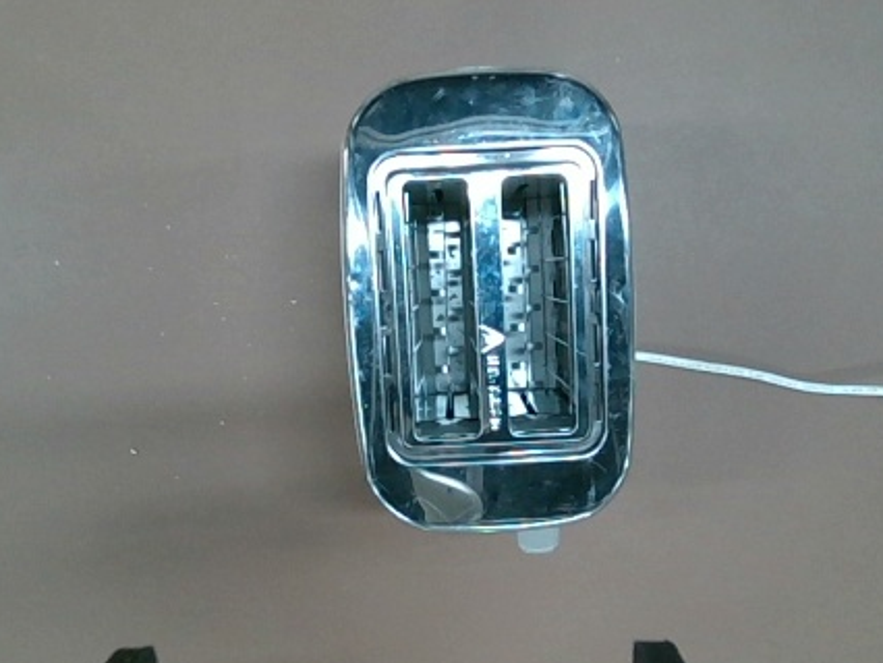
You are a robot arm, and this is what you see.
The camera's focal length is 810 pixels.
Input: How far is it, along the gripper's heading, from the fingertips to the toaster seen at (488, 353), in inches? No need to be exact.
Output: Approx. 11 in.
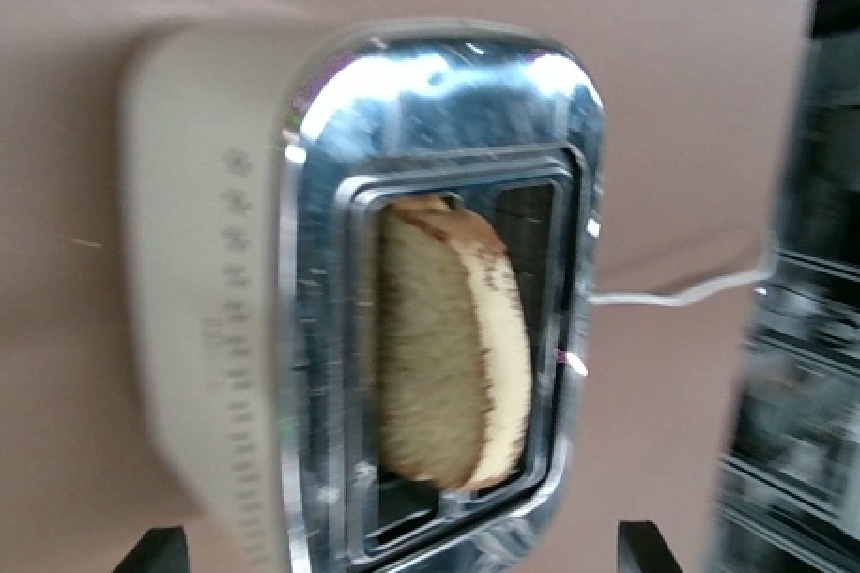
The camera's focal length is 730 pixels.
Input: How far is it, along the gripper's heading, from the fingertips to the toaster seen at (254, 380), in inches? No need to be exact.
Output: Approx. 4 in.
